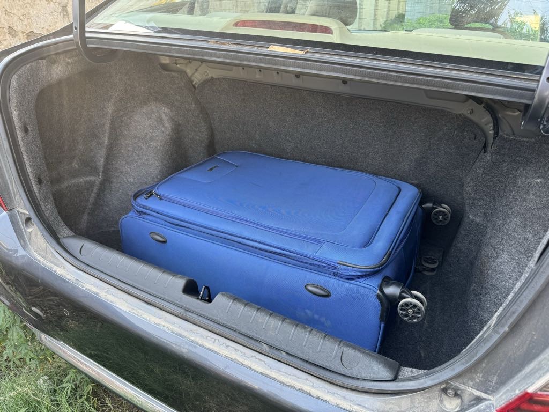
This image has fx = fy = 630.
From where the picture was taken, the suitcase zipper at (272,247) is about 1.66 m away.
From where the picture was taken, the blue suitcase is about 1.67 m away.
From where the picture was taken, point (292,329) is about 1.37 m away.
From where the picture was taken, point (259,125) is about 2.24 m away.
